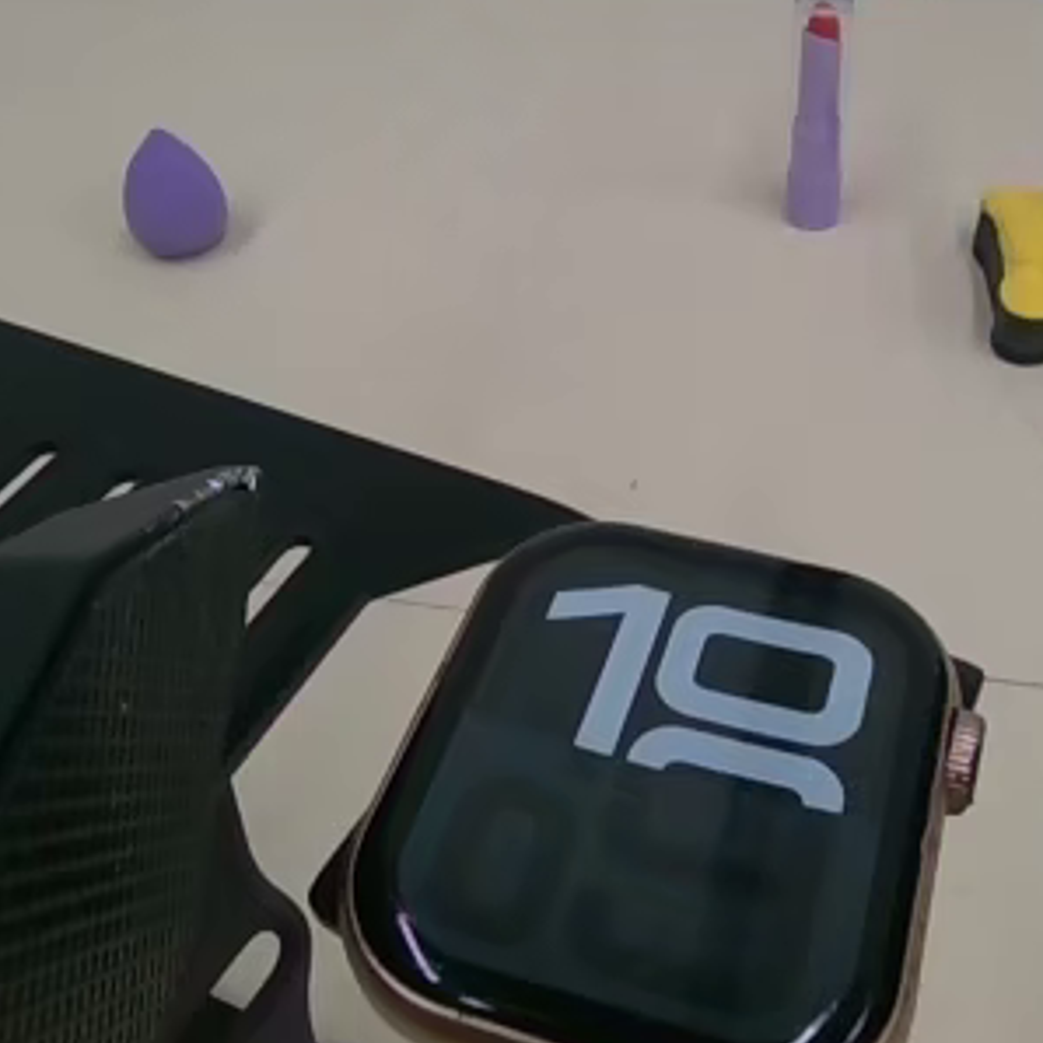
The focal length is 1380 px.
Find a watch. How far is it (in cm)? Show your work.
Location: (635, 883)
Edges: (403, 749), (928, 899)
Apparent size = sqrt((928 - 403)^2 + (899 - 749)^2) = 546 px
Actual size: about 4.2 cm
Depth = focal length * actual size / apparent size = 1380 * 4.2 / 546 = 10.6 cm
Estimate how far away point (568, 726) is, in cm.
11.1
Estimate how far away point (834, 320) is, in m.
0.42
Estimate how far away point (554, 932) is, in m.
0.10
